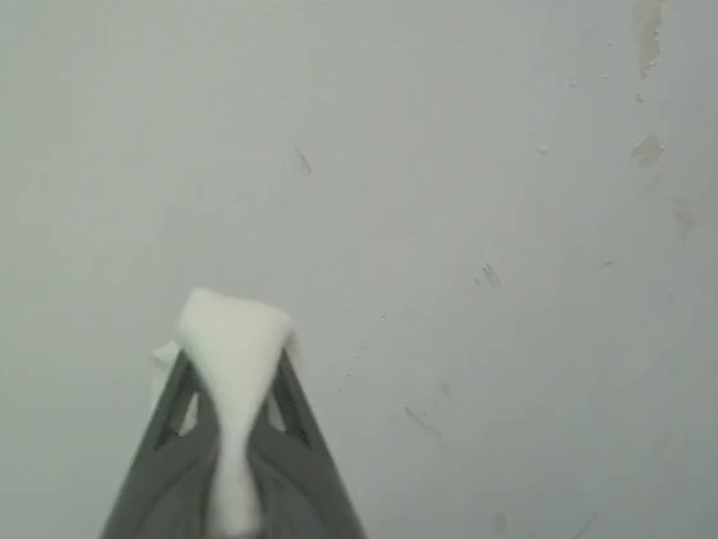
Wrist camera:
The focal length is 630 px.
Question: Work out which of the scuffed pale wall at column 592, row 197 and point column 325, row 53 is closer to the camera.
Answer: point column 325, row 53

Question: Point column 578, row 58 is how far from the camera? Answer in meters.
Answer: ~0.318 m

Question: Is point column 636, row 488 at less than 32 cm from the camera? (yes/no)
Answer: no

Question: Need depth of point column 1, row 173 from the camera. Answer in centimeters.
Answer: ~27.1 cm

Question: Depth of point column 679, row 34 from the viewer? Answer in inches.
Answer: ~12.8 in

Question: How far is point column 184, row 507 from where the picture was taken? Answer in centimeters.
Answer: ~6.9 cm

